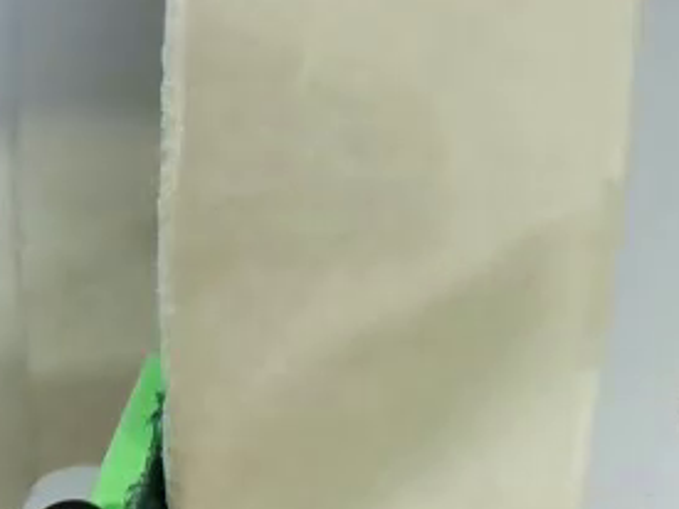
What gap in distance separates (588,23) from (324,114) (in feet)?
0.231

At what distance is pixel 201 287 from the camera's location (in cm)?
11.8

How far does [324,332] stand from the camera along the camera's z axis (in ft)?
0.453

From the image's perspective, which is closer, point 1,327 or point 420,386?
point 420,386

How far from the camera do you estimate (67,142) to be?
0.248m

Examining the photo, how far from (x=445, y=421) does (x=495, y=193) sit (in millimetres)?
43

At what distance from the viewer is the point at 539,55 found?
16.2cm

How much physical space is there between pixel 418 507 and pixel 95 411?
14.1 centimetres

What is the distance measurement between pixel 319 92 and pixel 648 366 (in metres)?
0.271

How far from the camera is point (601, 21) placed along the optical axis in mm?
173

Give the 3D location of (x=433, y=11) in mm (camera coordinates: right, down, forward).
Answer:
(15, -39, 141)

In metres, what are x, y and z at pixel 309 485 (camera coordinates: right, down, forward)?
(-0.005, 0.037, 0.142)

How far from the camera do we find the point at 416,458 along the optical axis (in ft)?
0.525

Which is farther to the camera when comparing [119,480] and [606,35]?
[606,35]

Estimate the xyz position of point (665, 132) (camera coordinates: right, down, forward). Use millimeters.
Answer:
(125, -45, 328)

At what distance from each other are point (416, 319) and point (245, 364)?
3.9 cm

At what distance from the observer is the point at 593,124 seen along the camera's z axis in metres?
0.180

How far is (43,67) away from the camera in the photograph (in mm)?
240

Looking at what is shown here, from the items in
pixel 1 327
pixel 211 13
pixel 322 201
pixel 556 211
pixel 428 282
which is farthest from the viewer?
pixel 1 327

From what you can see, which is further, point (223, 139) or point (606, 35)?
point (606, 35)

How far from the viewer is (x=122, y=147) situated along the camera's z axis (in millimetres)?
254

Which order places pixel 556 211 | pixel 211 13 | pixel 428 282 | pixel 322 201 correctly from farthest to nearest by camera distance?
1. pixel 556 211
2. pixel 428 282
3. pixel 322 201
4. pixel 211 13
